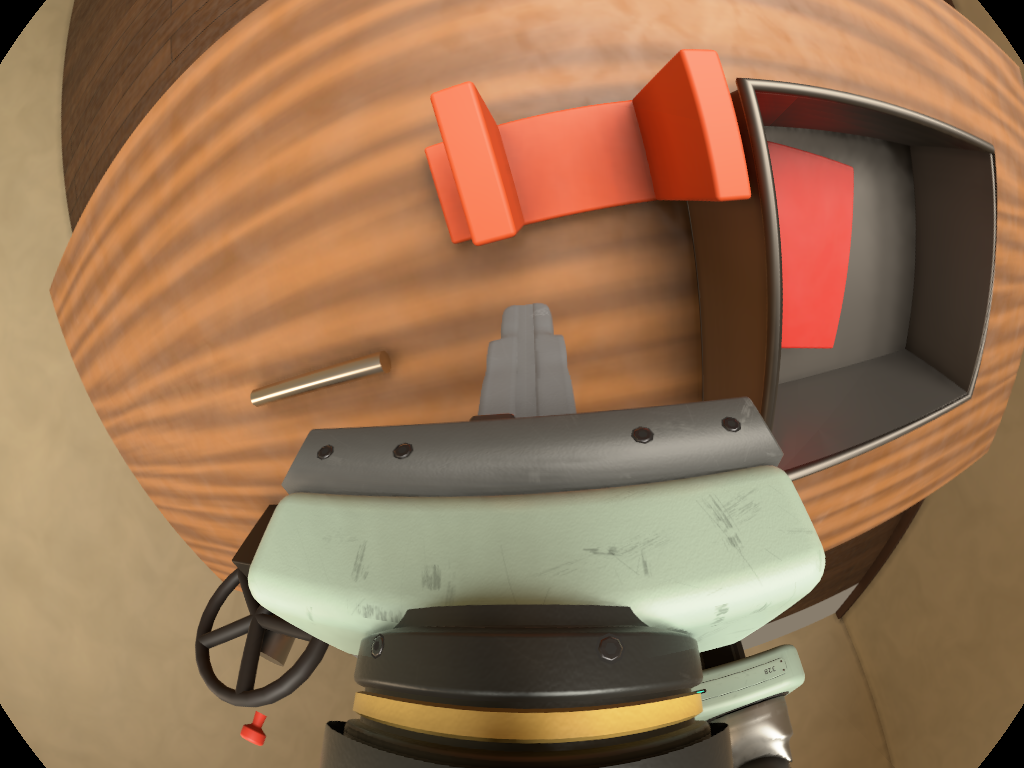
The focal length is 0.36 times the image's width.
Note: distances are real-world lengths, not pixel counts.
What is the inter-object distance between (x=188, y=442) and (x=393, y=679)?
0.474 meters

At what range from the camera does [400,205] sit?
0.639 ft

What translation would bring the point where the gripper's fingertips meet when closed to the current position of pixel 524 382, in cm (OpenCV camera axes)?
(-0.3, 2.6, -5.1)

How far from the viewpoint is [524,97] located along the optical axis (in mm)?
160

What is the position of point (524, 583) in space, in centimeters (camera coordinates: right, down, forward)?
(0.2, 3.0, 4.9)

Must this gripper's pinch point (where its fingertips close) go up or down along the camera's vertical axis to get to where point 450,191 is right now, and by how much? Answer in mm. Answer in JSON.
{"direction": "up", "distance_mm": 79}

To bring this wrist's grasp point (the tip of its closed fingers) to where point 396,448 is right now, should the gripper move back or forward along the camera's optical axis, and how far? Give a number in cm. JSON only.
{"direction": "back", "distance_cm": 8.6}

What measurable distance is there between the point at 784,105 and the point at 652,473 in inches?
6.63

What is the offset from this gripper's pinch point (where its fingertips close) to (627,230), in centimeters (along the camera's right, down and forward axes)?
(6.0, -6.3, 3.2)

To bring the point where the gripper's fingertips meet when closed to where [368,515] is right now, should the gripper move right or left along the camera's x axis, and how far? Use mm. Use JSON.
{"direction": "left", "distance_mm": 34}

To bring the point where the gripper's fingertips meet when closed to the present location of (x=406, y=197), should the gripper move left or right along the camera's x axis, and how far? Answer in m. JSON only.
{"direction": "left", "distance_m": 0.070}

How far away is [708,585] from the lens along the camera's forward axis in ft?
0.141

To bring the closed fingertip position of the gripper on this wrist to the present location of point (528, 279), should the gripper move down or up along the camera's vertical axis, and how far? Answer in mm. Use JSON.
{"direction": "up", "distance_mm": 36}

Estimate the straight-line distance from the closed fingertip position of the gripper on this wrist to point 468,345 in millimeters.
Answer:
82

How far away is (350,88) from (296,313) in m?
0.162

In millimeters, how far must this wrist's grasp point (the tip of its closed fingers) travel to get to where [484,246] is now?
73

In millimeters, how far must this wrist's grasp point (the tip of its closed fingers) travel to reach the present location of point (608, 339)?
85

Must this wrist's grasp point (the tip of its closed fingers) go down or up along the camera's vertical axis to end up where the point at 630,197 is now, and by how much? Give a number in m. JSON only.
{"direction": "up", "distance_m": 0.075}

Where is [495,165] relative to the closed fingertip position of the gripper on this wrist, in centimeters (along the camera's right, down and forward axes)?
(-1.3, -4.6, -5.5)

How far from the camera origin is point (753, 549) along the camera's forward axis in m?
0.045
